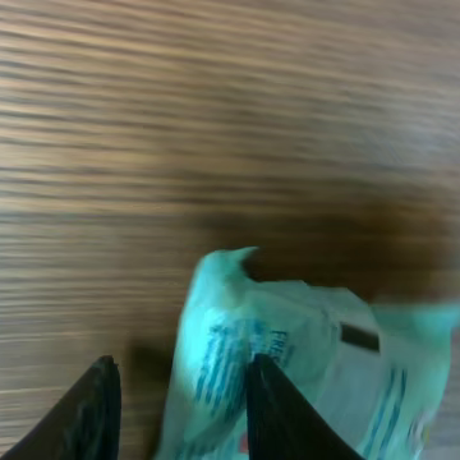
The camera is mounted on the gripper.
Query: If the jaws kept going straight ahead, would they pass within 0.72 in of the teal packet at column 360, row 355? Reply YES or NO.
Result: NO
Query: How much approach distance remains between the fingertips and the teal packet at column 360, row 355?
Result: About 0.8 cm.
